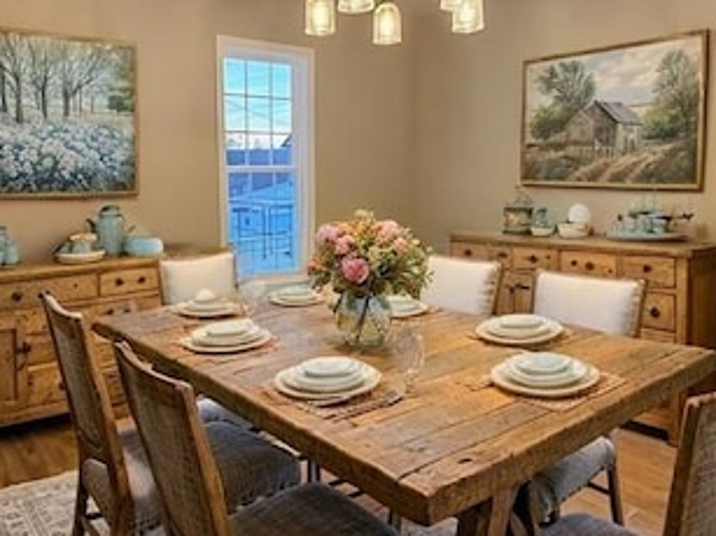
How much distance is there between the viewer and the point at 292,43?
4.43 m

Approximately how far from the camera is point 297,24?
14.6 ft

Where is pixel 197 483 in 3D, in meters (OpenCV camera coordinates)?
(-0.34, 0.44, 1.35)

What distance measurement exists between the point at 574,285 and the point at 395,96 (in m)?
2.92

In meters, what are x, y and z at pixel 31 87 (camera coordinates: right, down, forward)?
(-1.75, -0.96, 3.33)

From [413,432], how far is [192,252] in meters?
2.62

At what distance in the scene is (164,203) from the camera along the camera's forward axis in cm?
397

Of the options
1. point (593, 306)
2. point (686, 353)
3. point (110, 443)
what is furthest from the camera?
point (593, 306)

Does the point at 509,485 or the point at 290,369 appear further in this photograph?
the point at 290,369

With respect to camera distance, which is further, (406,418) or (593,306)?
(593,306)

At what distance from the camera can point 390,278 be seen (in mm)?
2058

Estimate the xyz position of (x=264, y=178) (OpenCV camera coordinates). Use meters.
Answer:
(-0.67, -0.64, 4.54)

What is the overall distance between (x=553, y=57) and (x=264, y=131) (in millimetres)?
1966

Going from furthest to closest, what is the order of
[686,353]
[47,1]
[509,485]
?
1. [47,1]
2. [686,353]
3. [509,485]

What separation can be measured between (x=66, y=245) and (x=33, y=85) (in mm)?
875

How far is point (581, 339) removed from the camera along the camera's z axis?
2.26 metres

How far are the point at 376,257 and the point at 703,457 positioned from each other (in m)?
1.01

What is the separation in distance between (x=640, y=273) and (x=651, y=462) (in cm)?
95

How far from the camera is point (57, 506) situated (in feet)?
8.62

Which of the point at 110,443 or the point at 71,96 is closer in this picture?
the point at 110,443

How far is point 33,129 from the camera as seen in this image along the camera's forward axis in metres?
3.37

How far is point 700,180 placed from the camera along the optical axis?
3.83 m

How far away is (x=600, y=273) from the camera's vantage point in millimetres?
3663
